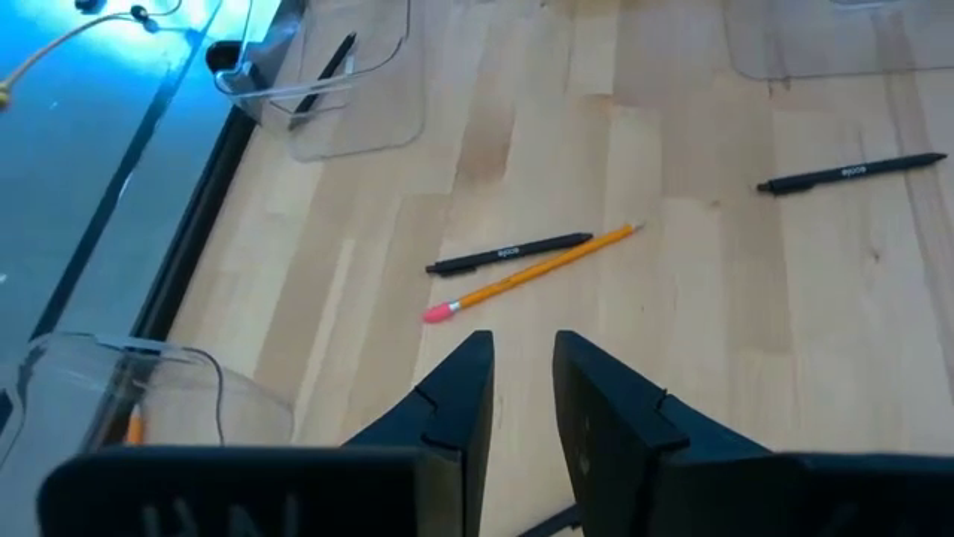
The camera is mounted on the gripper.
(1) Ignoring left-right and up-down, how far ahead of the fingers along the approach axis is the orange pencil at 529,273?
Solution: It's 283 millimeters.
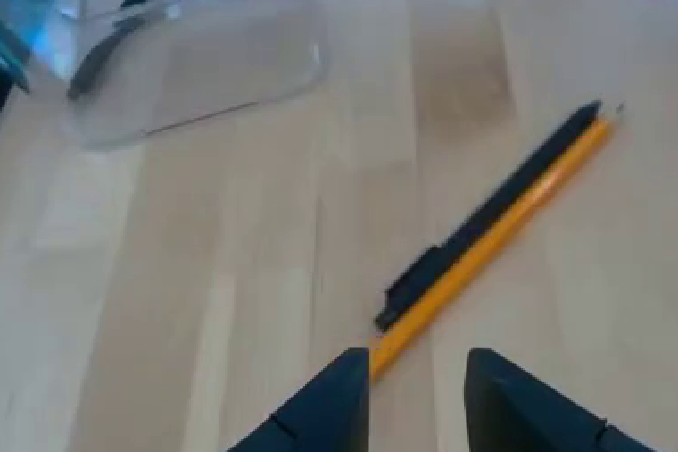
(2) Ignoring left-right and up-down, how far ahead of the fingers along the approach axis is the slim black pen at 471,229?
Solution: It's 133 millimeters.
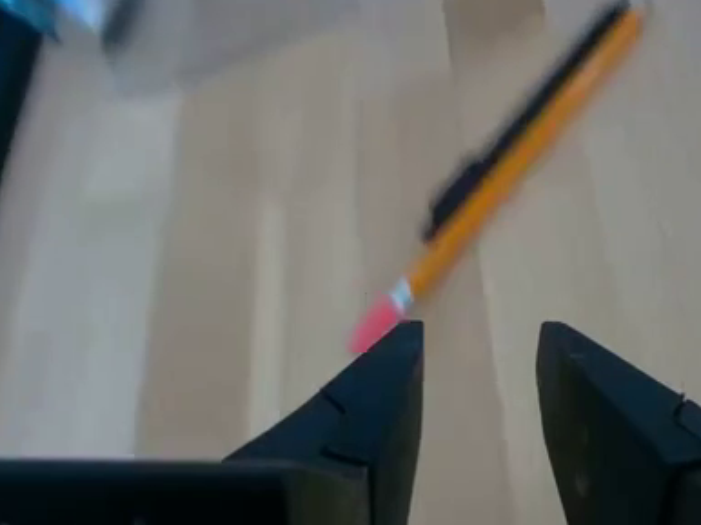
(3) Ignoring left-right and up-down, how far ahead of the fingers along the approach axis is the pencil?
Solution: It's 135 millimeters.
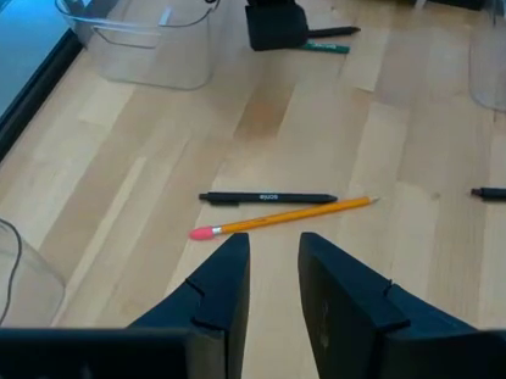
(4) Ignoring left-right and up-down, how far ahead of the fingers along the approach axis is the pencil at 283,219?
Solution: It's 275 millimeters.
